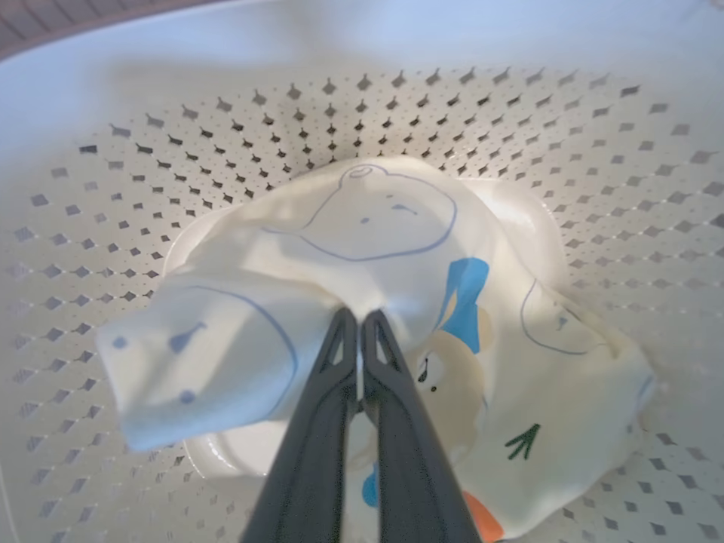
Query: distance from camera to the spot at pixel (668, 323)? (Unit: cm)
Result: Around 15 centimeters.
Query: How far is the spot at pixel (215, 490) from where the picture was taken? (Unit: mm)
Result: About 218 millimeters from the camera.
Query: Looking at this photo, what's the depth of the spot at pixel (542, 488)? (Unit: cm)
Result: 15 centimeters or so.
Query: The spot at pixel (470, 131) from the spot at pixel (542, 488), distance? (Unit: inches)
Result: Straight line: 6 inches.
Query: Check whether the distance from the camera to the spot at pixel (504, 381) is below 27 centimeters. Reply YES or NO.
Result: YES.
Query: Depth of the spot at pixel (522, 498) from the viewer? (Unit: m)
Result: The spot at pixel (522, 498) sits about 0.15 meters away.
